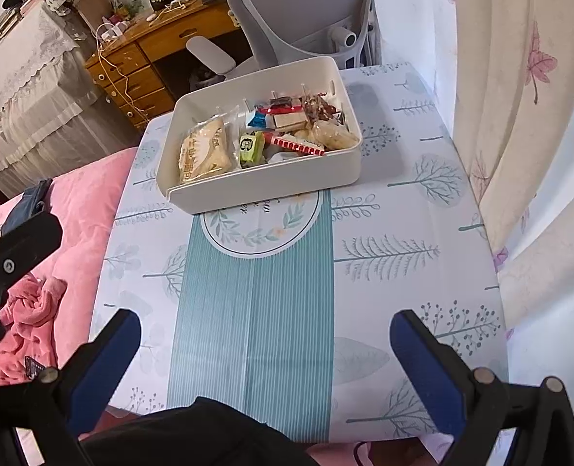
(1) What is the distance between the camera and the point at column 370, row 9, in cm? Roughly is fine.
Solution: Its depth is about 65 cm.
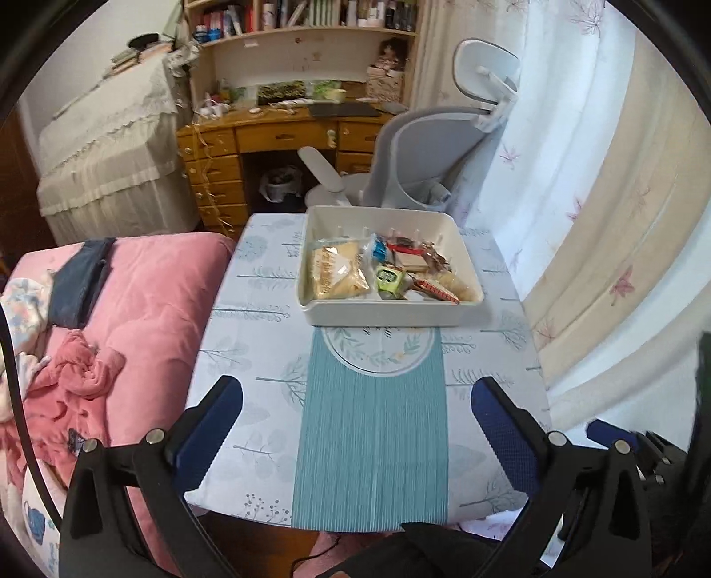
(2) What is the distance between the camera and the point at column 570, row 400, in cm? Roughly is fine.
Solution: Its depth is about 35 cm.
